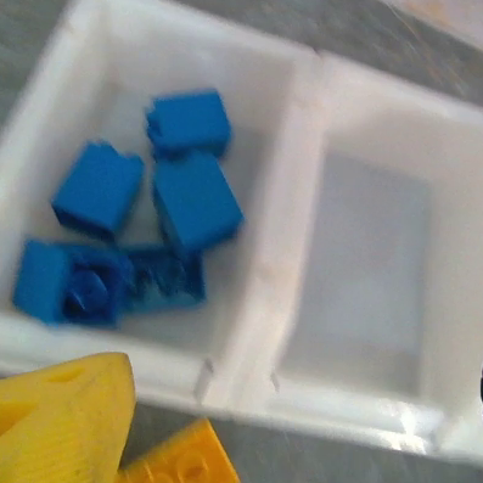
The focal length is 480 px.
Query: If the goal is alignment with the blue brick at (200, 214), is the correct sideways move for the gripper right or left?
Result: Left.
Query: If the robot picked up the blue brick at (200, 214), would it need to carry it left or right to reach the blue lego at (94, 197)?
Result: Left.
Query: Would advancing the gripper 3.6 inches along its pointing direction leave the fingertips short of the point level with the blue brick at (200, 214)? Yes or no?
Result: Yes.
